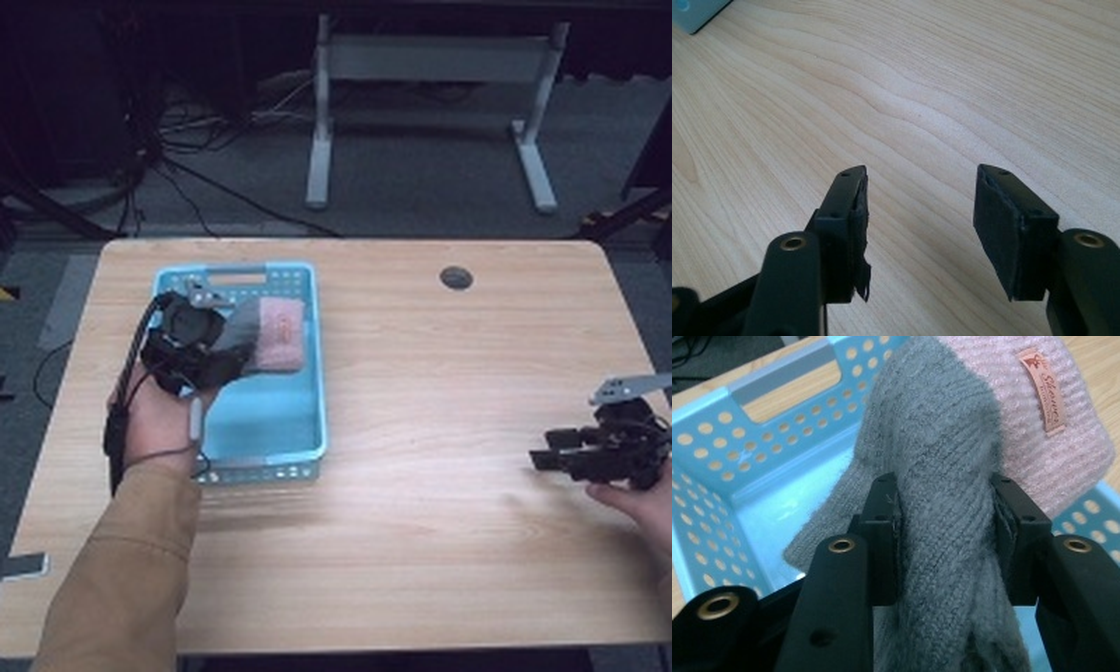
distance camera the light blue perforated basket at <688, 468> Its depth is about 9.1in.
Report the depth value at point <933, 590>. 3.2in or so.
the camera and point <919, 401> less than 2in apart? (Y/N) N
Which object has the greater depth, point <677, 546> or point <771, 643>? Point <677, 546> is deeper.
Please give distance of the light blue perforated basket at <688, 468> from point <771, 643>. I get 8.5in.
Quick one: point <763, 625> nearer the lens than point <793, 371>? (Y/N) Y
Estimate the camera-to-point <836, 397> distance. It's roughly 10.2in from the lens.
